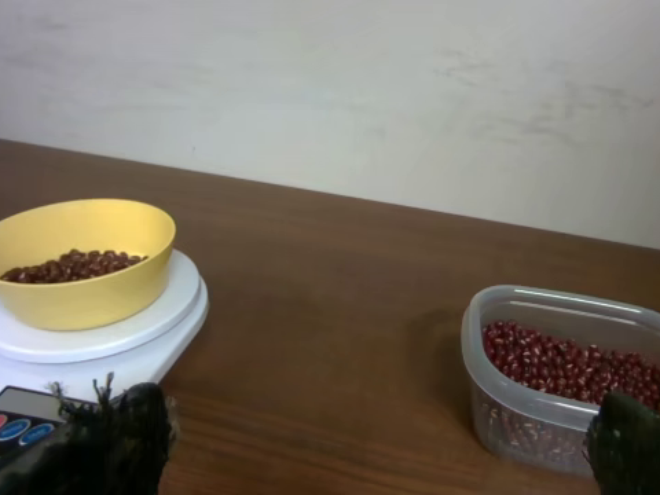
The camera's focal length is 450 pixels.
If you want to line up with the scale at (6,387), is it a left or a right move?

Left

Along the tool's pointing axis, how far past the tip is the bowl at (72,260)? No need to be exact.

Approximately 23 cm

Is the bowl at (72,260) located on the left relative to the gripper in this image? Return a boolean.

True

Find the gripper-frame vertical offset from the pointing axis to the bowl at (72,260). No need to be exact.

Down: 8 cm

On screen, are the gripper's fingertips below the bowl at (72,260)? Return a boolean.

True

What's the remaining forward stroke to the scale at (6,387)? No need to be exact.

Approximately 13 cm

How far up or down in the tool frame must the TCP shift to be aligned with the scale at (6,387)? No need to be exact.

Down: 12 cm

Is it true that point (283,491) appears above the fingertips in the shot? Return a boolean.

False

